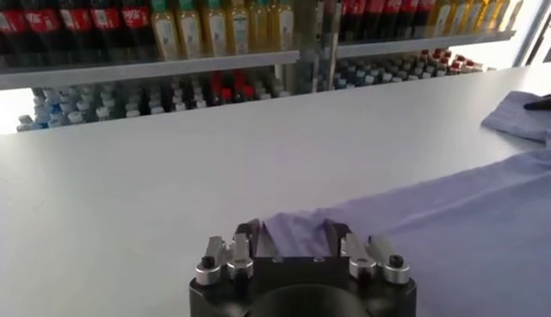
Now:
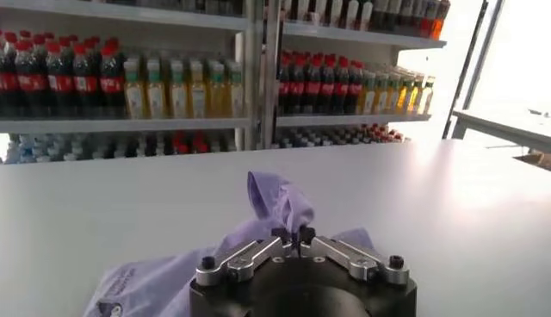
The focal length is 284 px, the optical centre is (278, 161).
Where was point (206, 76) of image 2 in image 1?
out of view
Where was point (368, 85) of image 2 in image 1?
out of view
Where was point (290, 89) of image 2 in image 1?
[349, 8]
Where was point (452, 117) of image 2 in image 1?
[546, 32]
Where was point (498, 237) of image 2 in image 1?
out of view
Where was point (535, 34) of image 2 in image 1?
out of view
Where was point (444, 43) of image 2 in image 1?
out of view
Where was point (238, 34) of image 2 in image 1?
out of view
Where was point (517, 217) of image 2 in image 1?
out of view
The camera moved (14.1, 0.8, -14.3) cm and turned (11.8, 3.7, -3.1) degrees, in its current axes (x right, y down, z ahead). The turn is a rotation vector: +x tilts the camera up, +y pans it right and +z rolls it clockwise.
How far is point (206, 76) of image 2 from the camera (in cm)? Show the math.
In image 1: out of view, so can't triangulate
Depth by eye: about 106.5 cm
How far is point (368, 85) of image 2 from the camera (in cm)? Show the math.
In image 1: out of view, so can't triangulate
Depth by eye: about 128.7 cm
